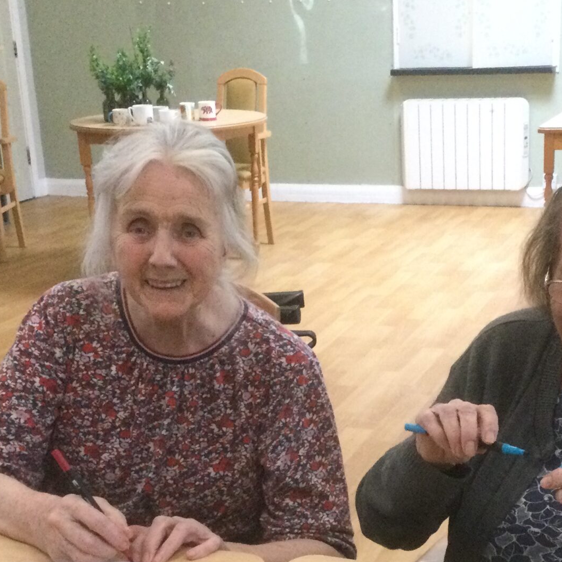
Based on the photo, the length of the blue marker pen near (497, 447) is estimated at 0.4 feet.
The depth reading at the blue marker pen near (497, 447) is 5.5 feet.
